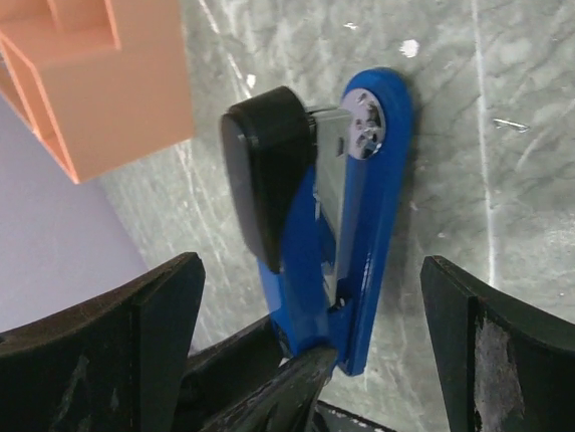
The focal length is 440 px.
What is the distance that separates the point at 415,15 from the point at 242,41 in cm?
11.4

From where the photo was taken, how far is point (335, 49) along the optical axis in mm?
186

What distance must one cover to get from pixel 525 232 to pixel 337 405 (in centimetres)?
26.9

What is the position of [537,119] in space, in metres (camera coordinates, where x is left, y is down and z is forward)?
(-0.080, -0.031, 0.131)

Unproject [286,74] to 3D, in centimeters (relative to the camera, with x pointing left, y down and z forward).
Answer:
(0.0, -7.1, 22.0)

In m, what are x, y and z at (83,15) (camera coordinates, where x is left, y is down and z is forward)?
(0.117, -0.116, 0.261)

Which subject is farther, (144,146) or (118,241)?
(118,241)

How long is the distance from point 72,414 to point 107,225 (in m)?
0.671

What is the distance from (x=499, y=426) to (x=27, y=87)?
0.330m

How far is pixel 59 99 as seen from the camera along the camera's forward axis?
10.12 inches

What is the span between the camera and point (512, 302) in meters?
0.093

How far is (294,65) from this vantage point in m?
0.212

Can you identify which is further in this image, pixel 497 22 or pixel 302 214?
pixel 302 214

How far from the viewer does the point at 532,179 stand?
14.1 cm

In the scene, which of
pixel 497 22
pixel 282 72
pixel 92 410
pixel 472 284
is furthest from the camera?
pixel 282 72

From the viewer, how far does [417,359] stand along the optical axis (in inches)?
9.57

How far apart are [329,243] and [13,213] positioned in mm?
623

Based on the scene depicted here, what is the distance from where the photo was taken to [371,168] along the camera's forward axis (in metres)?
0.172

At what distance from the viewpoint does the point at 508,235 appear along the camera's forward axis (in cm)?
15.9

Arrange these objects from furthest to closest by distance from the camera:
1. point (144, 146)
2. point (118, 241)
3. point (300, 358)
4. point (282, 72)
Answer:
point (118, 241) → point (144, 146) → point (282, 72) → point (300, 358)

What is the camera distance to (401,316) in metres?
0.237

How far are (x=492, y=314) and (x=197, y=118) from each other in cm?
27.4

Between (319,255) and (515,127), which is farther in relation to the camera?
(319,255)
